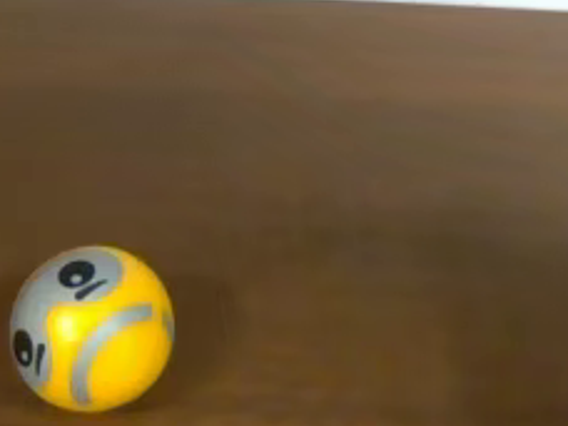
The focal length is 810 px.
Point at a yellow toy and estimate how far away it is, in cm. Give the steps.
Location: (93, 312)
Edges: (92, 247), (92, 412)
Size in pixels = 412 - 247 = 165 px
True size ≈ 5.7 cm
Distance = focal length * true size / size in pixels = 810 * 5.7 / 165 = 28.0 cm
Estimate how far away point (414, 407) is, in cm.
30.5
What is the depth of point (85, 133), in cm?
45.5
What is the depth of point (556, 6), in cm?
61.1
